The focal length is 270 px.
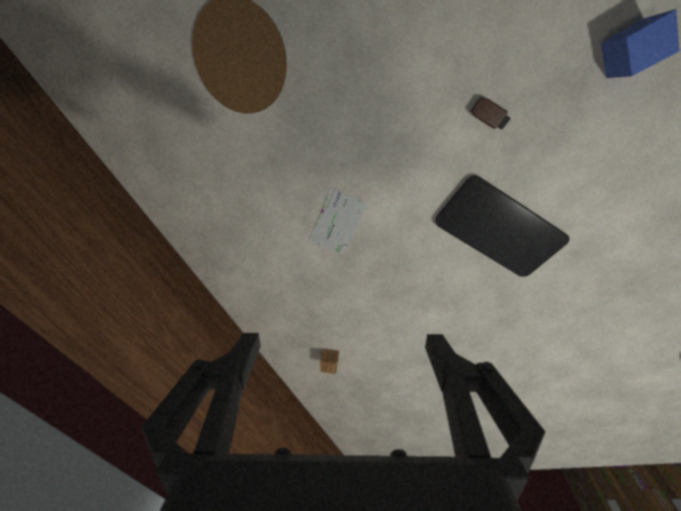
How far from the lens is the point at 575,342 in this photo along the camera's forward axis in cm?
42.6

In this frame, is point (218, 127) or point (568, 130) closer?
point (568, 130)

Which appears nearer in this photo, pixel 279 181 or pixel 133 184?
pixel 279 181

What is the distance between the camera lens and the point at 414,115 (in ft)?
0.993

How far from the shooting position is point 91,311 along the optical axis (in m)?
0.359

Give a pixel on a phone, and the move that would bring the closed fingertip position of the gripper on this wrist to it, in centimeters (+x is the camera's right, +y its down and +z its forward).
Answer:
[500,227], offset (20.0, -8.1, 19.6)

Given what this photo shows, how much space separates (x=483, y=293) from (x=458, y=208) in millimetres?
148

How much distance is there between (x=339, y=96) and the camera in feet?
0.996

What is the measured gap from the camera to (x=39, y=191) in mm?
349

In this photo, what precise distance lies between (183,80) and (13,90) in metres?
0.249

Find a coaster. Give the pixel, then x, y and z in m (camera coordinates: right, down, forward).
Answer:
(239, 55), at (-0.108, -0.215, 0.294)

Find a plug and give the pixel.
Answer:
(490, 114)

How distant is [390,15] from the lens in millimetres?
263

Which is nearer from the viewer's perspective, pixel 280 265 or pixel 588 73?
pixel 588 73

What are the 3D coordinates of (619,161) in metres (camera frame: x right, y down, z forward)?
(0.303, -0.102, 0.297)

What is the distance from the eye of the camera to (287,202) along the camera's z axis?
0.377 m

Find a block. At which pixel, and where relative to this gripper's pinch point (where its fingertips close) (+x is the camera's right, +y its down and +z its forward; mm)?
(641, 45), offset (248, -219, 78)

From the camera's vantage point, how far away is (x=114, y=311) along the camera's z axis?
38.3cm

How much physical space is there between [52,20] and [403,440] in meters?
0.898

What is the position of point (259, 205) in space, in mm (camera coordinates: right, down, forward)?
(-114, -70, 385)

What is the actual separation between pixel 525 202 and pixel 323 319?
0.342m
